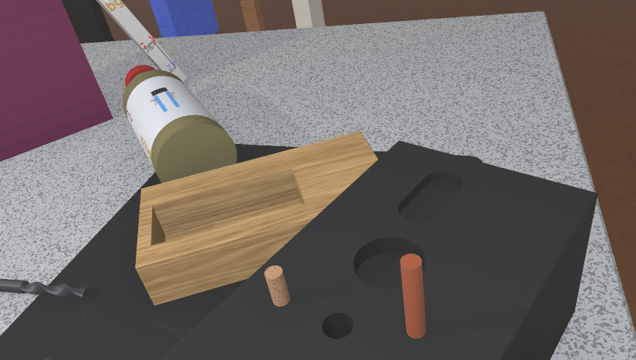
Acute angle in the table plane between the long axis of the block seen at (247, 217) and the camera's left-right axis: 14°
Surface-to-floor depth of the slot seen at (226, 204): 0.9 inches
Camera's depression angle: 35°
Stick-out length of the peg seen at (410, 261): 1.1 inches
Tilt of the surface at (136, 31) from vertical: 0°
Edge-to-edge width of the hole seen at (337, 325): 0.4 inches
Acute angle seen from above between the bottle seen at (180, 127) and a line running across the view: 62°
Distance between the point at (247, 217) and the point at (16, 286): 5.1 inches
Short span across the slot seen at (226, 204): 1.3 inches
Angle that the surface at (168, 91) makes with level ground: 11°
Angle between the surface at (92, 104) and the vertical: 0°
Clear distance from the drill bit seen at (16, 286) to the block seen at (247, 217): 1.3 inches
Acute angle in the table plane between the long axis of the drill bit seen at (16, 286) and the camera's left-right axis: 13°
